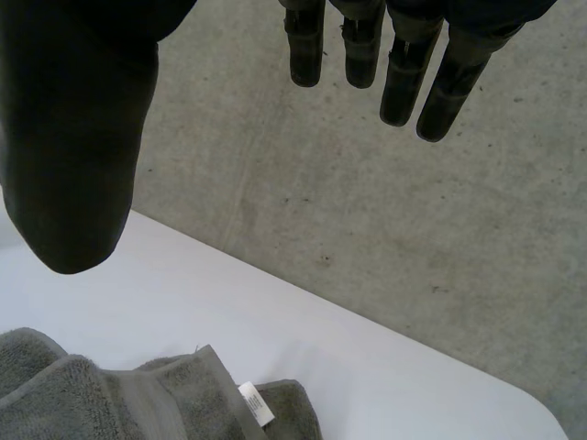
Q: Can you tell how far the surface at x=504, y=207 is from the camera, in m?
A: 0.591
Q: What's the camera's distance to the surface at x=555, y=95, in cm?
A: 54.5
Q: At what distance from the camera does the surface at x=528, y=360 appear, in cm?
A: 61.7
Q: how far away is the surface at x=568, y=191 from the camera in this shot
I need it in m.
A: 0.560
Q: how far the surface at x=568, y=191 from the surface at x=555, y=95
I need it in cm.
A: 14.8
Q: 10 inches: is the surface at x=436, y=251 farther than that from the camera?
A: Yes.
